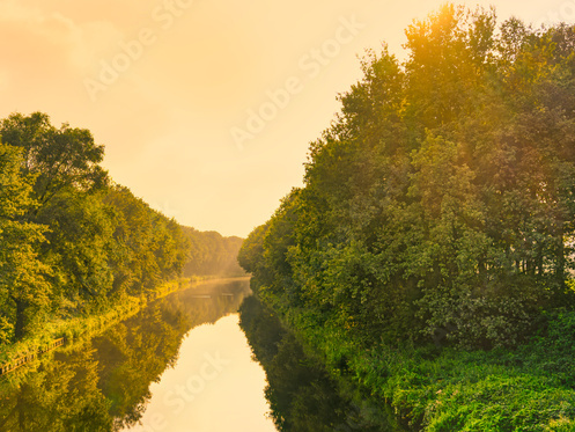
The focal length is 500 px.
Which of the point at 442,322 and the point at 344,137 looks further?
the point at 344,137

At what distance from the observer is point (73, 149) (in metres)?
39.0

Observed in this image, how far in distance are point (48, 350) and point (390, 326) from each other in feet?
80.9

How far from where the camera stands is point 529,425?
14.4 metres

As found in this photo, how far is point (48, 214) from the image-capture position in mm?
36972

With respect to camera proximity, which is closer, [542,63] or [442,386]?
[442,386]

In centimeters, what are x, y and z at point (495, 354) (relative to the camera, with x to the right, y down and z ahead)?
(860, 585, 2270)

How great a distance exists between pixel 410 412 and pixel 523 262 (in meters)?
8.84

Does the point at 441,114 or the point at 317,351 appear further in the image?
the point at 317,351

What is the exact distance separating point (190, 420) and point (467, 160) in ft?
57.7

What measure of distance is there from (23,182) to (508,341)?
2685cm

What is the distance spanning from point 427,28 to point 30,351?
3233cm

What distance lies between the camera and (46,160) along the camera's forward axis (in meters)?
38.5

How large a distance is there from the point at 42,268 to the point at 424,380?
22.6 meters

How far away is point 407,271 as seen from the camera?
23785mm

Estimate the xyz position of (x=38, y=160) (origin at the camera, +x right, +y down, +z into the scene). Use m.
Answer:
(-20.69, -4.61, 38.43)

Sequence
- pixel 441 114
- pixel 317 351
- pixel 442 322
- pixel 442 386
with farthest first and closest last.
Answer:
pixel 317 351 > pixel 441 114 > pixel 442 322 > pixel 442 386

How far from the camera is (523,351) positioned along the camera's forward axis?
22.2 metres

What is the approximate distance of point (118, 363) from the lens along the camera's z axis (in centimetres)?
3263

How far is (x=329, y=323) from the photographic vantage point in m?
37.9

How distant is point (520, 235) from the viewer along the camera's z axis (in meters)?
23.1

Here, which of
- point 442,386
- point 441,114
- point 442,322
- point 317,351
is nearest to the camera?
point 442,386

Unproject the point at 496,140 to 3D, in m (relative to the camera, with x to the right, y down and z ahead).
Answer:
(9.10, -3.39, 23.55)
